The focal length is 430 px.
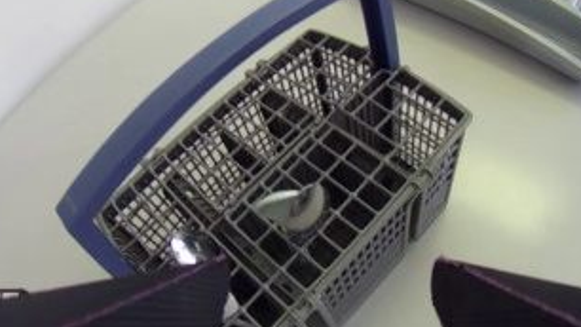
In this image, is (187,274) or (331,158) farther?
(331,158)

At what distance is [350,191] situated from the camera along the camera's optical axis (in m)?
0.261

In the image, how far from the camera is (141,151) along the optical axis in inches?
6.72

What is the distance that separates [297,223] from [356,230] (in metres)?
0.035

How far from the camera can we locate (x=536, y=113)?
38.2 cm

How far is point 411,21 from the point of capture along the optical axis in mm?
487

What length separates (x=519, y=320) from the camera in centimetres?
6.6

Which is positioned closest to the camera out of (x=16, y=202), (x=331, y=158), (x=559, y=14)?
(x=331, y=158)

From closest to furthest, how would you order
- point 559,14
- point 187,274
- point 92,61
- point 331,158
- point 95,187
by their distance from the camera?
point 187,274 → point 95,187 → point 331,158 → point 559,14 → point 92,61

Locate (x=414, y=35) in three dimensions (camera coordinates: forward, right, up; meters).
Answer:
(0.473, 0.144, 0.151)

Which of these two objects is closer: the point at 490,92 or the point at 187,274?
the point at 187,274

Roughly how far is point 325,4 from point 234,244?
141 millimetres

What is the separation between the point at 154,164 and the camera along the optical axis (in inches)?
11.25

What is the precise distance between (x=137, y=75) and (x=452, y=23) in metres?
0.403

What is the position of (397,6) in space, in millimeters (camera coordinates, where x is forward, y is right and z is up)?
(506, 133, 199)

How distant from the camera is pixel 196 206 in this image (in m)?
0.262

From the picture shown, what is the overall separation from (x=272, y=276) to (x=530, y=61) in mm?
380

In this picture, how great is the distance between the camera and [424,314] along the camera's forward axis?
30.6 cm

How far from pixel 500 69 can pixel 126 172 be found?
40.2cm

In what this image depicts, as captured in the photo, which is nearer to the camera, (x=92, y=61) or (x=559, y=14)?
(x=559, y=14)

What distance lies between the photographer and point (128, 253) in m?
0.245

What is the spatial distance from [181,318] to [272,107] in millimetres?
230

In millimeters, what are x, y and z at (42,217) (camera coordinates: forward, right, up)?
(437, -288, -62)
